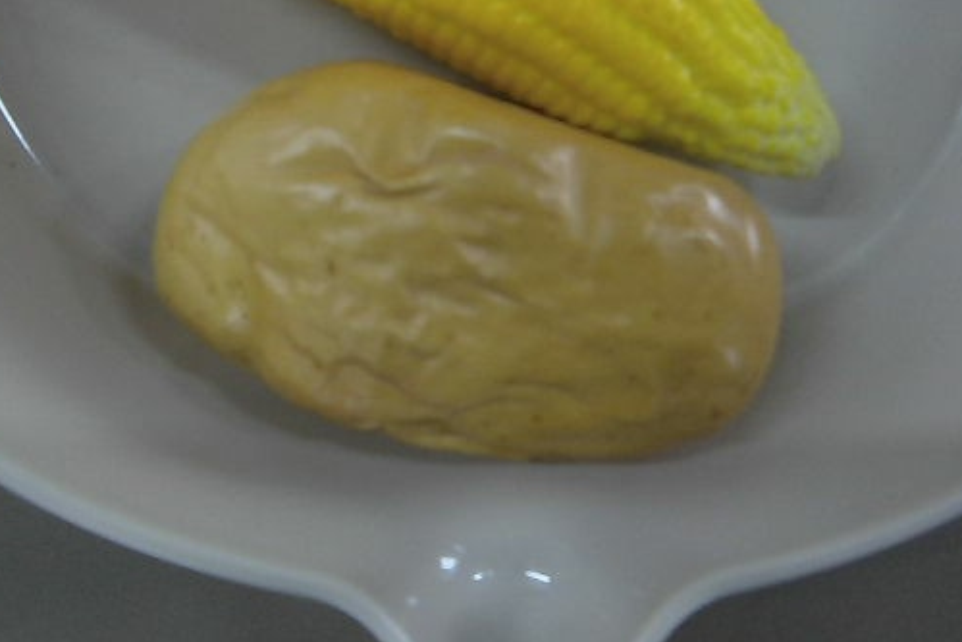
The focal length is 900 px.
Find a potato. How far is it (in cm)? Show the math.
Position in the image: (450, 268)
Edges: (171, 180), (763, 374)
Apparent size = √((763 - 171)² + (374 - 180)²) = 623 px
Physical size ≈ 9.6 cm
Depth = focal length × physical size / apparent size = 900 × 9.6 / 623 = 13.9 cm
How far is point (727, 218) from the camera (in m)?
0.135
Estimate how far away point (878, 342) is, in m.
0.163
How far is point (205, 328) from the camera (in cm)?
13.9
